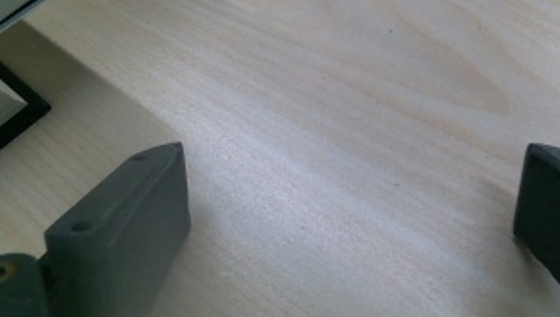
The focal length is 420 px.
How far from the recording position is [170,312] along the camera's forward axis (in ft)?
0.317

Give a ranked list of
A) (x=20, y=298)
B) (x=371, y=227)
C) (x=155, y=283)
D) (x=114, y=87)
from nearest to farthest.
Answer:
(x=20, y=298) → (x=155, y=283) → (x=371, y=227) → (x=114, y=87)

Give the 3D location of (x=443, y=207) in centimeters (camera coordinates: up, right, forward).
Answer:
(-1.2, 4.1, 10.2)

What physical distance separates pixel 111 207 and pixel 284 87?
6.7 centimetres

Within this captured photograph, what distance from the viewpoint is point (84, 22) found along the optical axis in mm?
139

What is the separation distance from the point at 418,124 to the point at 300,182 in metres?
0.036

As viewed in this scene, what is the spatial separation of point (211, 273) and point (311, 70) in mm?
63

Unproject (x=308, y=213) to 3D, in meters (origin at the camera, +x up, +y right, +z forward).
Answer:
(-0.014, 0.007, 0.104)

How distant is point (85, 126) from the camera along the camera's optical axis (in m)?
0.121

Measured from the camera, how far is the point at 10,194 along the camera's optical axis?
11.3cm

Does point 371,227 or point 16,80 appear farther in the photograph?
point 16,80

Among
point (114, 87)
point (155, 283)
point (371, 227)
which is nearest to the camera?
point (155, 283)

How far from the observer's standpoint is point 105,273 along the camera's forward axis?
2.39 inches

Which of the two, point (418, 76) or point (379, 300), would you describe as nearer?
point (379, 300)

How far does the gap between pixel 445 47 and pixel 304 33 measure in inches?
1.72

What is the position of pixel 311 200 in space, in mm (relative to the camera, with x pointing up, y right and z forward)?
(-10, 8, 106)

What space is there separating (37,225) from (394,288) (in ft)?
0.288

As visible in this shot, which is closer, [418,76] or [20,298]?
[20,298]

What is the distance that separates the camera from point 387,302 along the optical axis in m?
0.093

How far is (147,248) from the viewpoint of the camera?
74 millimetres

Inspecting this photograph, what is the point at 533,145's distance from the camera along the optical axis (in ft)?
0.260

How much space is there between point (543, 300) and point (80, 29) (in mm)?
150

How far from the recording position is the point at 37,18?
14.2cm
